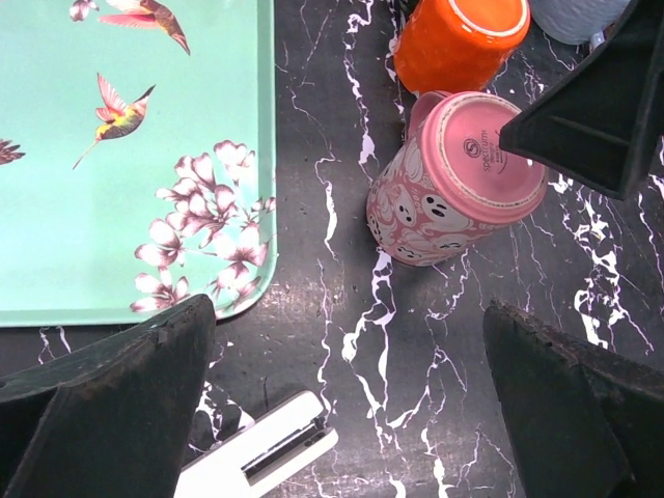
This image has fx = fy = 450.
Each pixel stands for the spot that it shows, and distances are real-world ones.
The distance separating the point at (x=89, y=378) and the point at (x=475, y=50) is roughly 34 cm.
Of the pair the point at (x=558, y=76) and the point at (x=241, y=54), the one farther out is the point at (x=558, y=76).
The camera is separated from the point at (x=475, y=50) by 33 cm.
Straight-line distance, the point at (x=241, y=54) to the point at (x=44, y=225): 19 cm.
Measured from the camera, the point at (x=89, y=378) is 8 cm away.
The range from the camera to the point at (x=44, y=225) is 30 cm.
